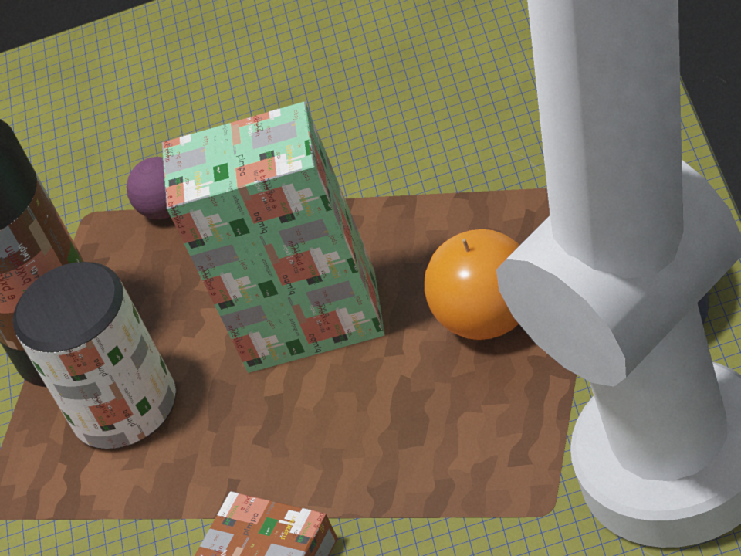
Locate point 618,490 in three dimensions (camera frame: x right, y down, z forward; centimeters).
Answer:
(14.4, 12.3, 133.0)

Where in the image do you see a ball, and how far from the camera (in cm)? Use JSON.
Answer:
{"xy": [148, 188], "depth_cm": 160.7}

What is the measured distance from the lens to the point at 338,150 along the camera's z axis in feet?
5.370

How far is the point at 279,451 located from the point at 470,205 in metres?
0.226

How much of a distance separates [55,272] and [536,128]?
0.356 m

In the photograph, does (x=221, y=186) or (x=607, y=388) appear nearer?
(x=607, y=388)

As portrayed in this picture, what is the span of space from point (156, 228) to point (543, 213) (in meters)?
0.285

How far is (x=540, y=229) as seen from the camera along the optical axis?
1.219m

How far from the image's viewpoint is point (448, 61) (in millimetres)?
1668

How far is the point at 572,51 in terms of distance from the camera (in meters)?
1.045

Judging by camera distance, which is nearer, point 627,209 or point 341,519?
point 627,209

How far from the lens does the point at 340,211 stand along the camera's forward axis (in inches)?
57.31

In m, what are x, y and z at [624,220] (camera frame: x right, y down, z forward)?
(0.127, -0.029, 1.147)

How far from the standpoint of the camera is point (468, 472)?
1.413m

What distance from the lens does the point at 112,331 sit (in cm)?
143.6

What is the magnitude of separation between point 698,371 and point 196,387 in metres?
0.387

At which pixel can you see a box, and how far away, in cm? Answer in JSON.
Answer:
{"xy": [272, 237], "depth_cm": 143.0}

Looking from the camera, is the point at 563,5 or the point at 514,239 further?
the point at 514,239

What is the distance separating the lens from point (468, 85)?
1.645 metres
